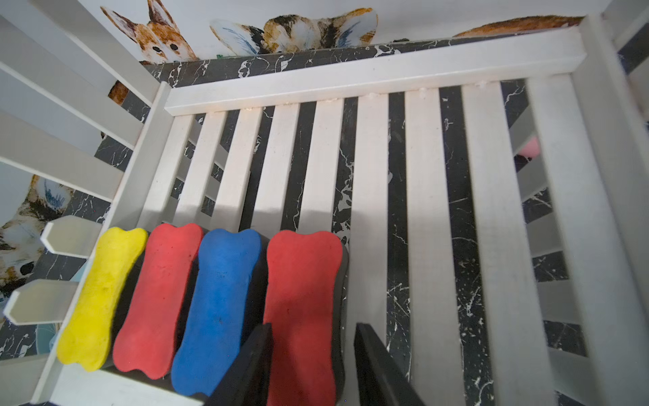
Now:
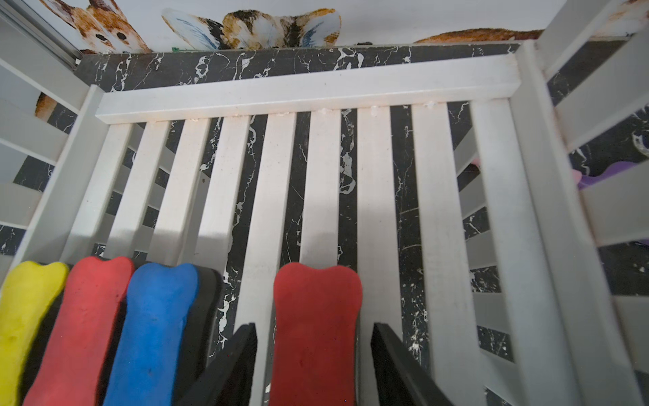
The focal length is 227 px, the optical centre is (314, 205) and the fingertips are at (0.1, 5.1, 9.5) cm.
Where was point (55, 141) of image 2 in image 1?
[135, 129]
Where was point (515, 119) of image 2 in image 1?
[579, 94]
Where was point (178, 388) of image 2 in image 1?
[244, 334]
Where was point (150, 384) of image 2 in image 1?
[221, 330]
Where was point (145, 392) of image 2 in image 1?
[217, 337]
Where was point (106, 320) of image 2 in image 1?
[181, 276]
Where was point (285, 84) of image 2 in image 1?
[334, 71]
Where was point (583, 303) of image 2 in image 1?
out of view
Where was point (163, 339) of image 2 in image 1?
[231, 293]
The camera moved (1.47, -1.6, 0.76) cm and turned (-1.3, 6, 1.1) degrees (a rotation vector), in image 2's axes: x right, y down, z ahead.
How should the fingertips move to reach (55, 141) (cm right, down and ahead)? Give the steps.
In image 1: (135, 129)
Lens distortion: small
With the camera's turn undone = (135, 129) rotated by (1.3, -6, -1.1) degrees = (89, 120)
Parallax in x = 89 − 55 = 34 px
Pixels from centre = 89 − 314 = -225 px
Depth = (focal length × move right − pixels from centre × move ahead) / parallax = (227 × 1.47 − (-225) × 0.76) / 34 = (333.69 − (-171)) / 34 = 504.69 / 34 = 14.8 cm
Right of the camera ≈ -16.9 cm
Down from the camera ≈ -3.9 cm
Offset = (right, down, depth) − fingertips = (-16.9, -3.9, 14.8) − (0.1, 5.1, 9.5) = (-17.0, -9.0, 5.3) cm
Between the fingers? no
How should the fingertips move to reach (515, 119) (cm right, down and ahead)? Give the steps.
In image 1: (579, 94)
Lens distortion: small, but non-square pixels can throw off triangulation
Depth ≈ 12.3 cm
Right of the camera ≈ 10.9 cm
Down from the camera ≈ -4.4 cm
Offset = (right, down, depth) − fingertips = (10.9, -4.4, 12.3) − (0.1, 5.1, 9.5) = (10.8, -9.5, 2.8) cm
Between the fingers? no
